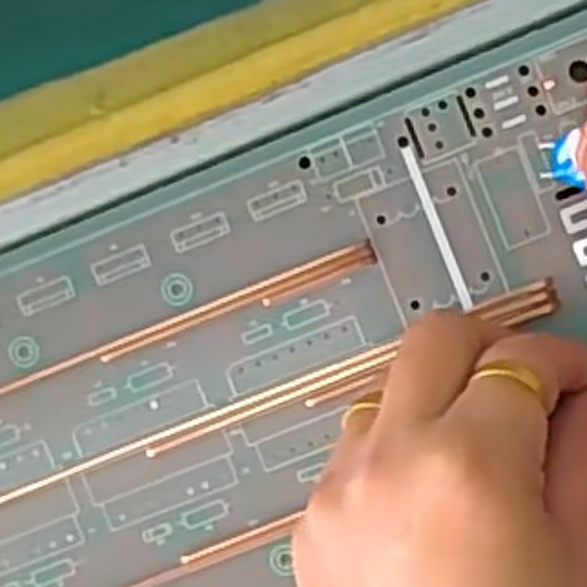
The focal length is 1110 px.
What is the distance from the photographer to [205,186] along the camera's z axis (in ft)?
1.010

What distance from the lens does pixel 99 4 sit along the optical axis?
32.0 cm

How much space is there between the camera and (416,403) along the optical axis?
0.807 ft

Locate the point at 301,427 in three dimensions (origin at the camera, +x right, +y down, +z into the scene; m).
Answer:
(0.002, 0.037, 0.303)

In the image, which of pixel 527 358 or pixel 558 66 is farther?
pixel 558 66

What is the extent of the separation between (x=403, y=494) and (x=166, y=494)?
0.095m

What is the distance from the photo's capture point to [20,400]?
31.3 centimetres

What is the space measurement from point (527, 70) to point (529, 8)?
16 mm

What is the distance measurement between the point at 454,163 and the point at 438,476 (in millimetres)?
103

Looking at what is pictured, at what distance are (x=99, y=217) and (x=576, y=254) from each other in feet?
0.426

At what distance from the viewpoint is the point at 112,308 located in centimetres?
31.0

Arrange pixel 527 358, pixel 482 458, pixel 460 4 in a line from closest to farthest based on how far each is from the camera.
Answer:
1. pixel 482 458
2. pixel 527 358
3. pixel 460 4

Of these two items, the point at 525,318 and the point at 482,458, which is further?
the point at 525,318

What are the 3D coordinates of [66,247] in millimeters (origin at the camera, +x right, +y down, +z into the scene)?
(-62, -12, 311)

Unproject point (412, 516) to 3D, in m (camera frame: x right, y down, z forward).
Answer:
(0.025, 0.047, 0.231)

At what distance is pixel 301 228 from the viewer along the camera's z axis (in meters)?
0.304

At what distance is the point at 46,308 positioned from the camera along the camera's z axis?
12.30 inches

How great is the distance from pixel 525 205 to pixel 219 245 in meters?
0.083

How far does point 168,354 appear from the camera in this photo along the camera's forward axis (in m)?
0.309

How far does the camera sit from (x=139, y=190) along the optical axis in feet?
1.013

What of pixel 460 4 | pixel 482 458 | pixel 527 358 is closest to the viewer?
pixel 482 458

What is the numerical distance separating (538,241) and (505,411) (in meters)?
0.075
